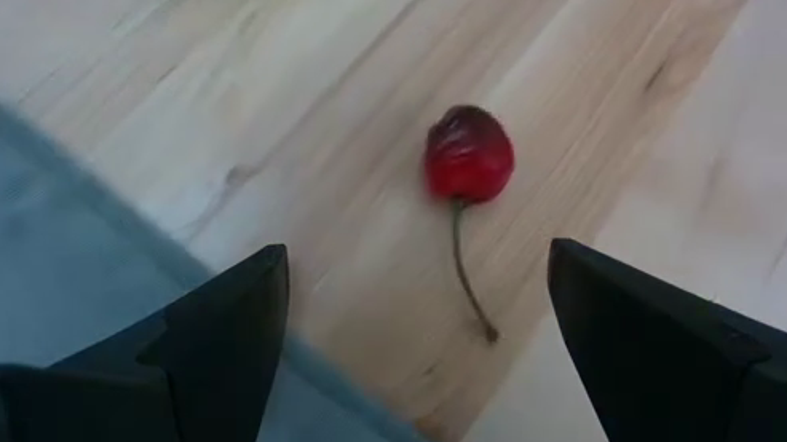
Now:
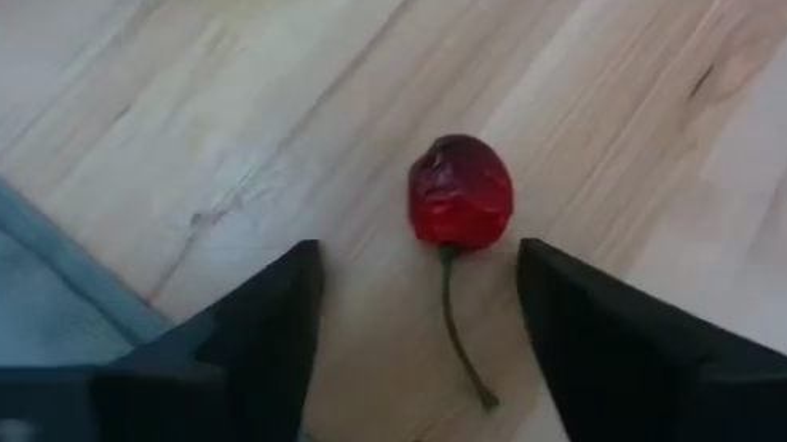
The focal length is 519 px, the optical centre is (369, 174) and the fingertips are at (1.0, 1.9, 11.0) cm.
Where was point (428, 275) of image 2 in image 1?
[439, 224]
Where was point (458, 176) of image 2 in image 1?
[472, 136]
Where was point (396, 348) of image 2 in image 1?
[411, 289]
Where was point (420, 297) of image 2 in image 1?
[432, 244]
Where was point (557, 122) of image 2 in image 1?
[544, 102]
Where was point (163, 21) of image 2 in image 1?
[199, 1]
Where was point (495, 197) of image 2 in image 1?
[501, 156]
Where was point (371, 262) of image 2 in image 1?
[390, 214]
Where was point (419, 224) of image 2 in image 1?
[435, 177]
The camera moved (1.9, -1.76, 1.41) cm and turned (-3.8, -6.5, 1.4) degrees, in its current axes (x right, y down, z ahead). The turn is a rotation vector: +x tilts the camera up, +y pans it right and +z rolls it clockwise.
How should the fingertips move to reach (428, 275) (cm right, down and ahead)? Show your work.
In image 1: (439, 224)
Lens distortion: small
Without the rotation = (439, 224) rotated by (3.8, 6.5, -1.4) degrees = (501, 188)
Parallax in y = 188 - 275 = -87 px
Pixels from centre = 188 - 174 = 14 px
Depth = (focal length * move down - pixels from centre * move ahead) / parallax = (519 * (-1.76) - 14 * 1.41) / (-87) = (-913.44 - 19.74) / (-87) = -933.18 / (-87) = 10.7 cm
Right of the camera = (x - centre x) * depth / focal length = (428 - 369) * 10.7 / 519 = 1.2 cm
Down from the camera = (y - centre y) * depth / focal length = (275 - 174) * 10.7 / 519 = 2.1 cm
Offset = (right, down, depth) - fingertips = (1.2, 2.1, 10.7) - (1.0, 1.9, 11.0) = (0.2, 0.2, -0.3) cm
Between the fingers? yes
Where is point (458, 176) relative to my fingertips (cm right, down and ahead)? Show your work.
In image 1: (472, 136)
Lens distortion: small
Without the rotation = (472, 136) rotated by (3.8, 6.5, -1.4) degrees = (534, 96)
Parallax in y = 96 - 176 = -80 px
Pixels from centre = 96 - 174 = -78 px
Depth = (focal length * move down - pixels from centre * move ahead) / parallax = (519 * (-1.76) - (-78) * 1.41) / (-80) = (-913.44 - (-109.98)) / (-80) = -803.46 / (-80) = 10.0 cm
Right of the camera = (x - centre x) * depth / focal length = (458 - 369) * 10.0 / 519 = 1.7 cm
Down from the camera = (y - centre y) * depth / focal length = (176 - 174) * 10.0 / 519 = 0.0 cm
Offset = (right, down, depth) - fingertips = (1.7, 0.0, 10.0) - (1.0, 1.9, 11.0) = (0.7, -1.9, -1.0) cm
Between the fingers? no
